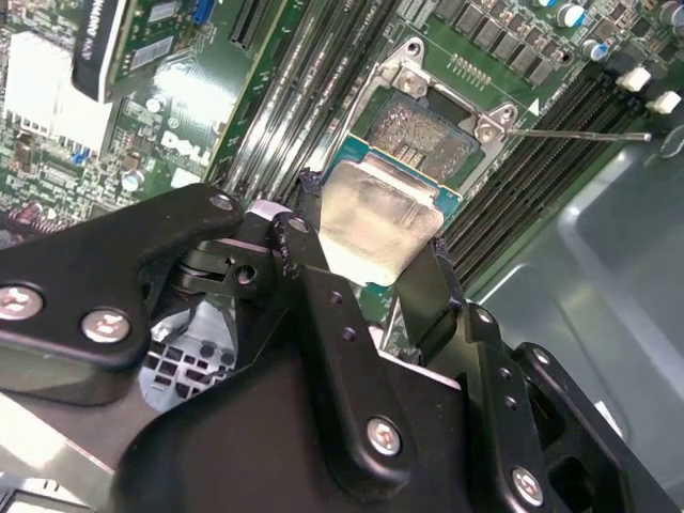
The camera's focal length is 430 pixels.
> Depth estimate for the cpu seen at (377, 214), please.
143 mm.
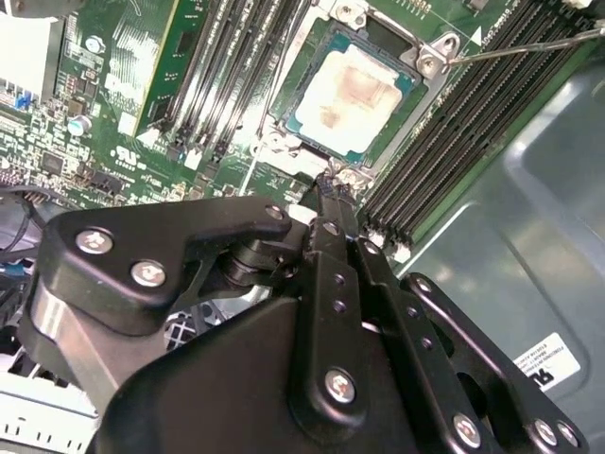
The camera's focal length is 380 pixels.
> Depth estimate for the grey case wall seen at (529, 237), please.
171 mm.
